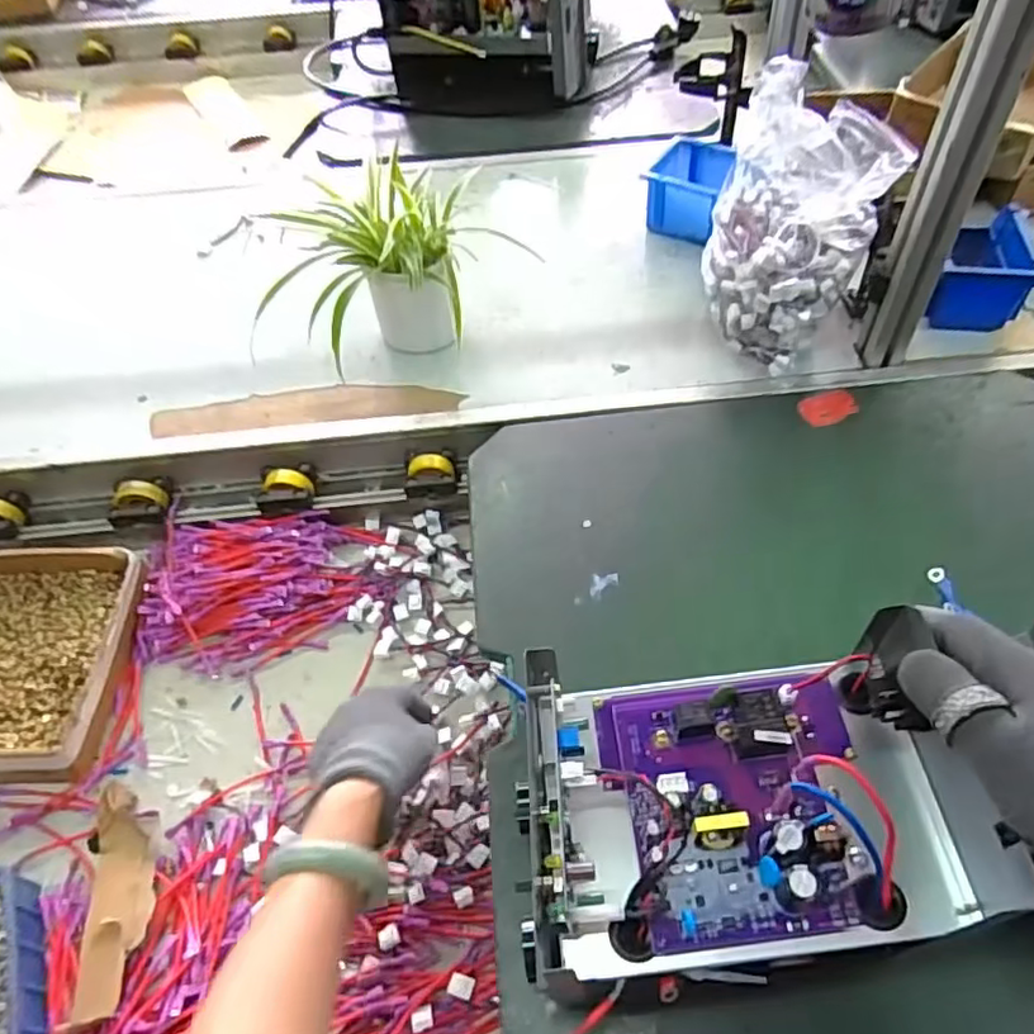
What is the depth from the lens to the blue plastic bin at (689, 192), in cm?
89.4
